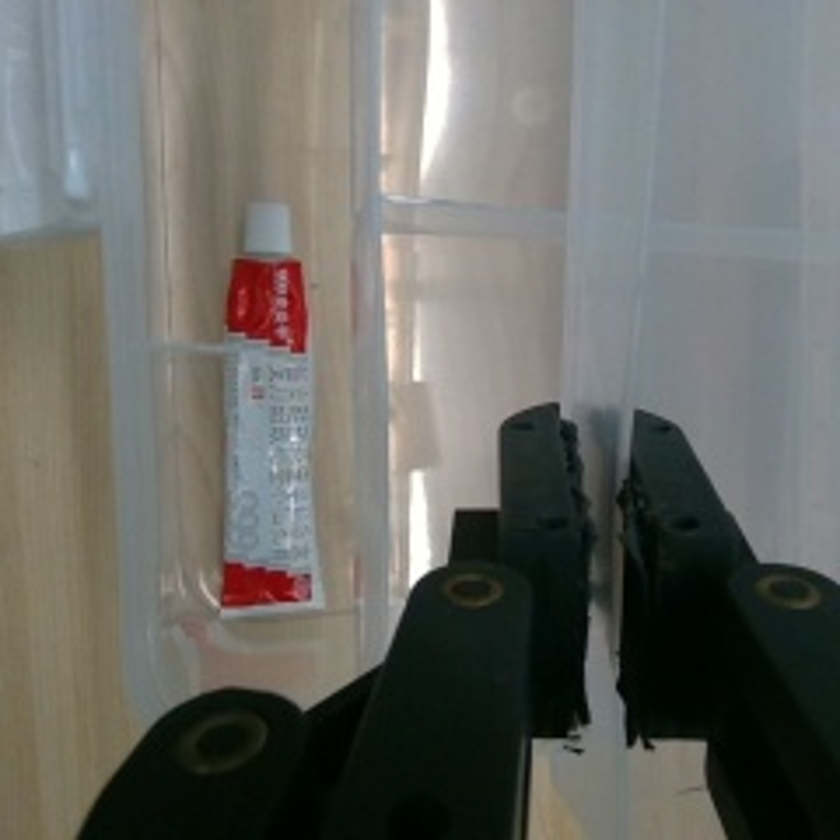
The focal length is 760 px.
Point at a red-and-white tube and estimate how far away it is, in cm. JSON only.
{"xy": [260, 411], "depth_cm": 21.7}
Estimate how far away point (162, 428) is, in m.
0.222
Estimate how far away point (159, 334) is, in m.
0.220
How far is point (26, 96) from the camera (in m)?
0.161
